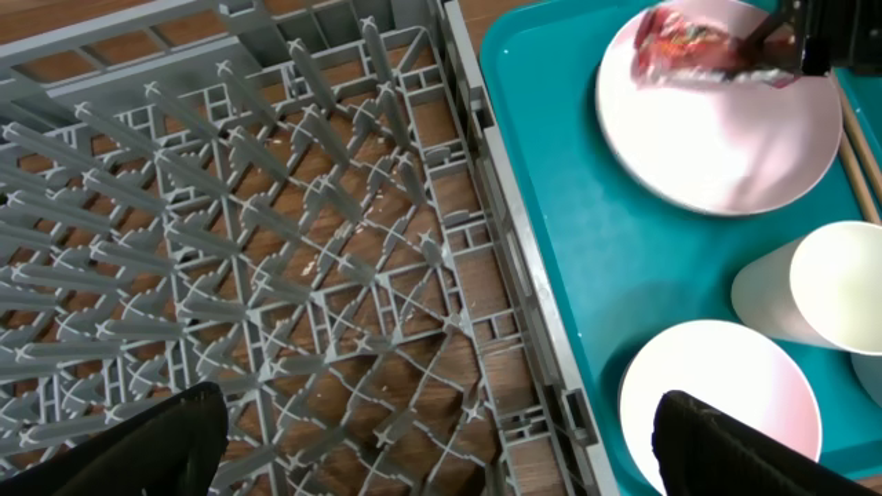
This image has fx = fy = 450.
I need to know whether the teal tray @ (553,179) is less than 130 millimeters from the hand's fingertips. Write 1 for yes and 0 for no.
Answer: 0
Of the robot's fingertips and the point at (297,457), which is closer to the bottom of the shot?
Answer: the point at (297,457)
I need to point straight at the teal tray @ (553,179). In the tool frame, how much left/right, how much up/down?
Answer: right: 90 millimeters, then down: 38 millimeters
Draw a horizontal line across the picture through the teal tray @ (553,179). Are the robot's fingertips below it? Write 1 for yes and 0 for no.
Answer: 1
